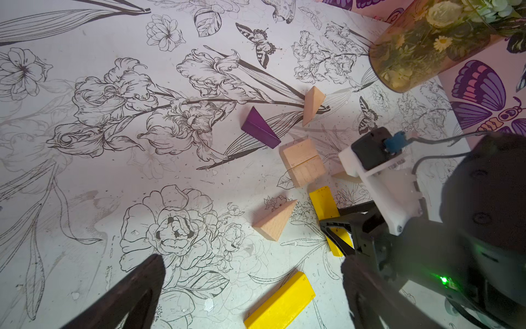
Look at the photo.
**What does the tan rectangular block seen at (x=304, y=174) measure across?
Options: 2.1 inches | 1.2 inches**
1.2 inches

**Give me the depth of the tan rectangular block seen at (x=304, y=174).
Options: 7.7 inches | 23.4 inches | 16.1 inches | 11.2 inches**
11.2 inches

